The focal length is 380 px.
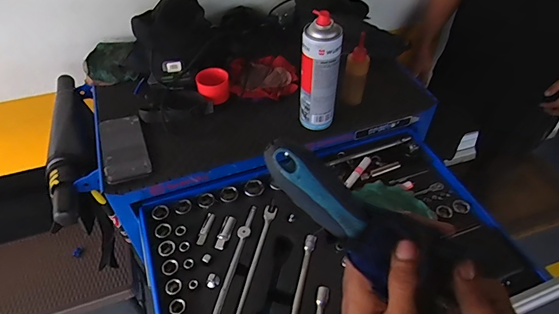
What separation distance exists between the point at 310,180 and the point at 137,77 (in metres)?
0.71

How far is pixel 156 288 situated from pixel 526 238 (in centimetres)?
189.8

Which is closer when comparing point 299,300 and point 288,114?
point 299,300

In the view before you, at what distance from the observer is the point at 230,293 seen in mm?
615

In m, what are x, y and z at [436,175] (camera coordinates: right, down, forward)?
(0.326, 0.038, 0.794)

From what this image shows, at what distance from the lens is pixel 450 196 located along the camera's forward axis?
2.472 ft

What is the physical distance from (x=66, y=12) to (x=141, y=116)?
46.2cm

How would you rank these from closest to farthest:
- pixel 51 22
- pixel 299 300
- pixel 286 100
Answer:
pixel 299 300
pixel 286 100
pixel 51 22

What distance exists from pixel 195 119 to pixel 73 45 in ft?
1.78

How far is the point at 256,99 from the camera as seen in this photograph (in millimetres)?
806

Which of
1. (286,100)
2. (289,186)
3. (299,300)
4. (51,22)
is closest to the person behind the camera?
(289,186)

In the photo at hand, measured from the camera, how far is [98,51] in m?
0.91

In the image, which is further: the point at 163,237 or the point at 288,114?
the point at 288,114

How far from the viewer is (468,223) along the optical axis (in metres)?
0.70

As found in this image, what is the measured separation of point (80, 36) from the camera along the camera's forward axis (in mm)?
1038

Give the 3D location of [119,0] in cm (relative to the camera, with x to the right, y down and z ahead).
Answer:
(-42.1, -41.2, 100.5)

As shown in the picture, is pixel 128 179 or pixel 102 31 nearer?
pixel 128 179

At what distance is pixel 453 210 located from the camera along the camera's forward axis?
0.72 meters

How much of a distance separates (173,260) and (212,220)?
98 mm

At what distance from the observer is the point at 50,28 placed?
99.6 centimetres

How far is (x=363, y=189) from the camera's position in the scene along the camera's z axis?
739 mm

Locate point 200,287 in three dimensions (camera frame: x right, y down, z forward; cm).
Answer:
(-12.6, 21.0, 61.3)

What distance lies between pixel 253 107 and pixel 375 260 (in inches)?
22.64
